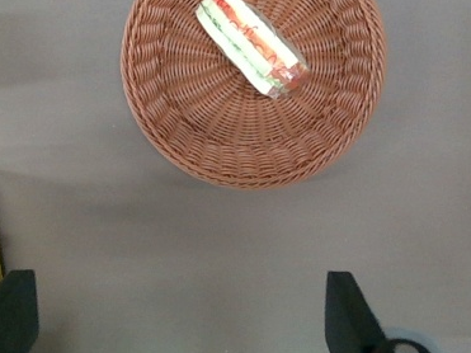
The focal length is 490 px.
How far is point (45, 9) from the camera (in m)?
0.592
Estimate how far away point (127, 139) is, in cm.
62.7
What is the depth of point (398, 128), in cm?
61.8
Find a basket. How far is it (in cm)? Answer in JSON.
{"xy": [193, 128], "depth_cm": 60.6}
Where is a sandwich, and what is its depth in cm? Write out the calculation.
Pixel: (250, 41)
Opposite edges: (229, 58), (265, 23)
Apparent size = √((265 - 229)² + (58 - 23)²) = 50 px
Real size ≈ 5.1 cm
Depth = focal length · real size / apparent size = 490 · 5.1 / 50 = 50.0 cm
